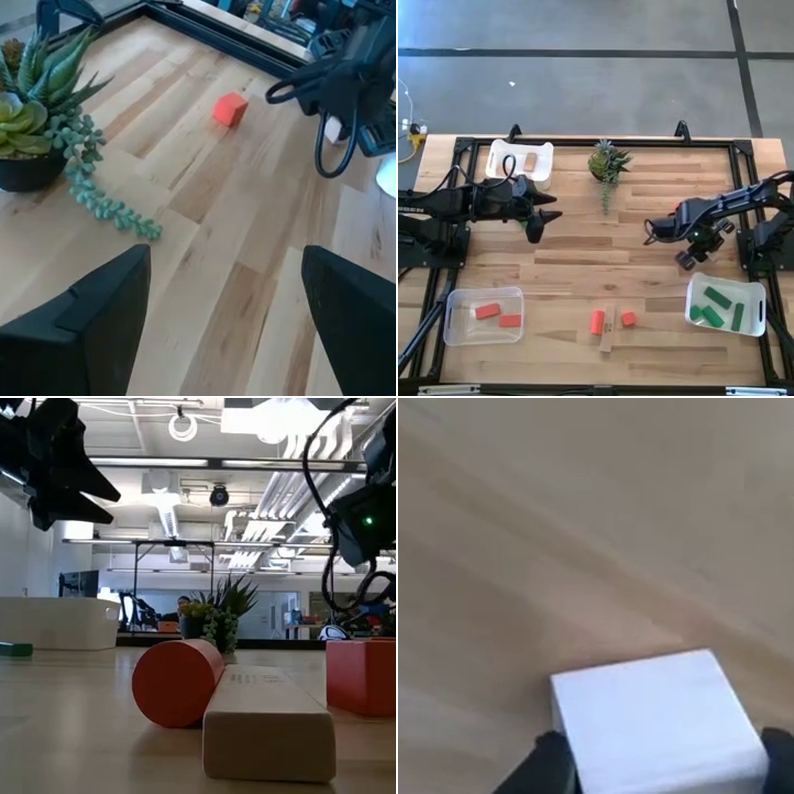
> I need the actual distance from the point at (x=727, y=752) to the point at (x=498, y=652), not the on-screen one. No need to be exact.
2 in
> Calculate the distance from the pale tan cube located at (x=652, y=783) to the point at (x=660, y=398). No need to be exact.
2 in
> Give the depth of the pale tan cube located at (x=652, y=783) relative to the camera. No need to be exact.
4 in
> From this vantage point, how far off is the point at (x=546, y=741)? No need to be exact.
4 in
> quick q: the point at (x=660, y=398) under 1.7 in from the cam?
no
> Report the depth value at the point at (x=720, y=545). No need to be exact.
4 in
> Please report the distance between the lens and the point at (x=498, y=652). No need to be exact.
5 in
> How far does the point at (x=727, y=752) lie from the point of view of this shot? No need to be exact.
4 in
